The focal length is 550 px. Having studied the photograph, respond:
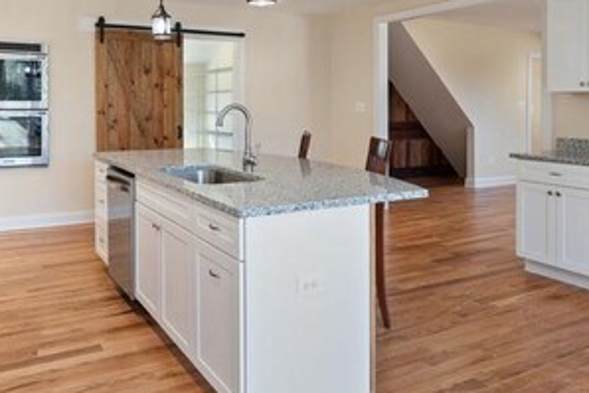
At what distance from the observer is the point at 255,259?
6.82 feet

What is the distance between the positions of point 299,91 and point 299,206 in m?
5.19

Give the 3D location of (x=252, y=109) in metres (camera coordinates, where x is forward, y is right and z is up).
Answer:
(6.73, -0.56, 1.11)

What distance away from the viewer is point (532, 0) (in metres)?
6.14

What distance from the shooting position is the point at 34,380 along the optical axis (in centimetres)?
255

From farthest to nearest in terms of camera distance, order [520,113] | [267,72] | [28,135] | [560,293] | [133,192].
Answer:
[520,113], [267,72], [28,135], [560,293], [133,192]

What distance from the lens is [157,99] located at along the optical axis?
5.87 metres

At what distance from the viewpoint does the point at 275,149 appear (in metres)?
7.10

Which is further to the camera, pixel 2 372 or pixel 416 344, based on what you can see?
pixel 416 344

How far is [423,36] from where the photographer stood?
762cm

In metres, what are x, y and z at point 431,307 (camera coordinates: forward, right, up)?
(3.67, 0.82, -0.65)

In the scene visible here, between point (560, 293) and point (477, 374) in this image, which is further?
point (560, 293)

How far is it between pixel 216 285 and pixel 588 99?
3546 millimetres

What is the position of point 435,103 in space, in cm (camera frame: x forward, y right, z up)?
(848, 209, 145)

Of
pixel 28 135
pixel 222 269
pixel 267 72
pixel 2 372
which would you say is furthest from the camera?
pixel 267 72

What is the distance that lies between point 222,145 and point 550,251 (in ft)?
15.5

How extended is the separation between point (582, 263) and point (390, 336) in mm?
1642

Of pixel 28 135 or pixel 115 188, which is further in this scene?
pixel 28 135

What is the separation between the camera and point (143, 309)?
3.37 metres

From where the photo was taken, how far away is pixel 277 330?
2185 millimetres

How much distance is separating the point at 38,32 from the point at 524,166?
14.9 feet

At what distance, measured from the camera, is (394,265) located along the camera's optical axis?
4516 mm

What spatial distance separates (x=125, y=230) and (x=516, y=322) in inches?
92.2
